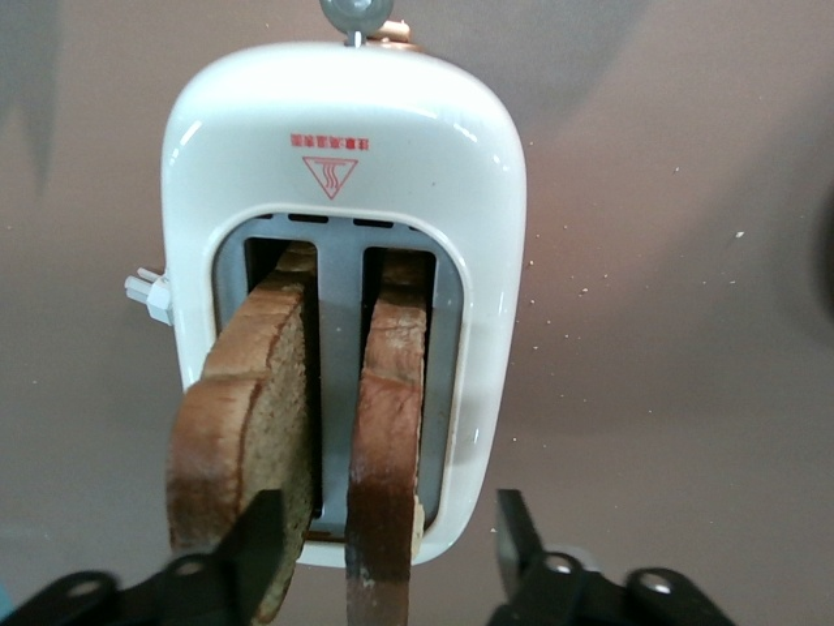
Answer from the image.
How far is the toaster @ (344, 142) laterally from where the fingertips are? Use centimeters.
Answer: 1.3 cm to the left.
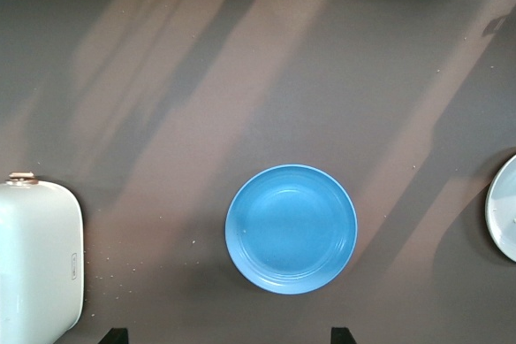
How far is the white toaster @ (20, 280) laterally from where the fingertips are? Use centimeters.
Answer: 24.4 cm to the left.
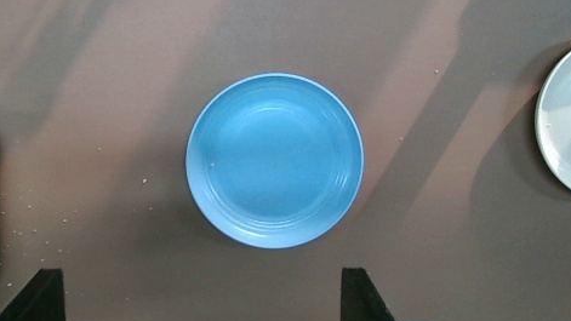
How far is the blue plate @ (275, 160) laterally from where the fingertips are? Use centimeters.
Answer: 5.8 cm to the right.
